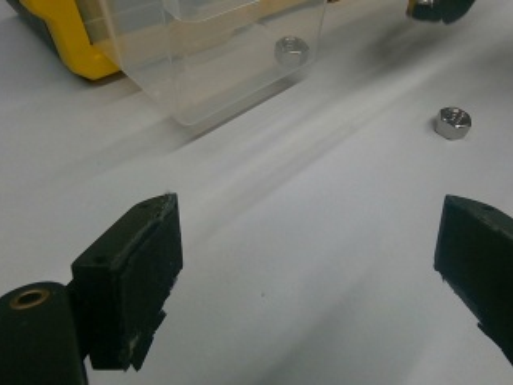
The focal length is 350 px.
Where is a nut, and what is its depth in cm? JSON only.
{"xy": [452, 122], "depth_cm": 24.2}
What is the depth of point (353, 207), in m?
0.20
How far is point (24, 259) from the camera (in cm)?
17.2
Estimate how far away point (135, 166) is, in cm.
21.4
